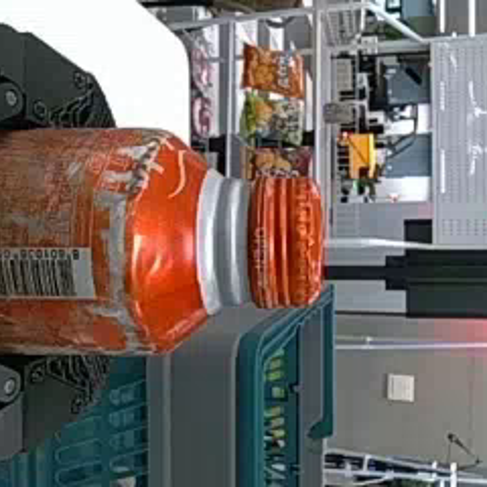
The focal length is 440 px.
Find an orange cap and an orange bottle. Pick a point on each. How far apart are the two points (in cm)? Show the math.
Orange cap: pixel (285, 238), depth ≈ 12.6 cm
Orange bottle: pixel (92, 242), depth ≈ 11.1 cm
Offset across the image ≈ 4.9 cm
Depth offset = 12.6 − 11.1 = 1.5 cm
Total distance = √(offset across the image² + depth offset²) = √(4.9² + 1.5²) = 5.1 cm
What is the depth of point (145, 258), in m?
0.11
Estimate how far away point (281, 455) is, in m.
0.52
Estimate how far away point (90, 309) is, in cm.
11.6
